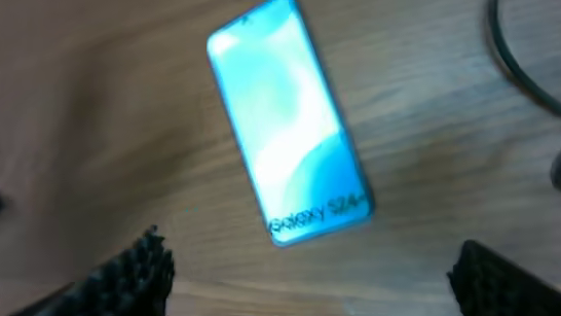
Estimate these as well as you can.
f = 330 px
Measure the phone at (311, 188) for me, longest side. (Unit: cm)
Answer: approx. 15.7 centimetres
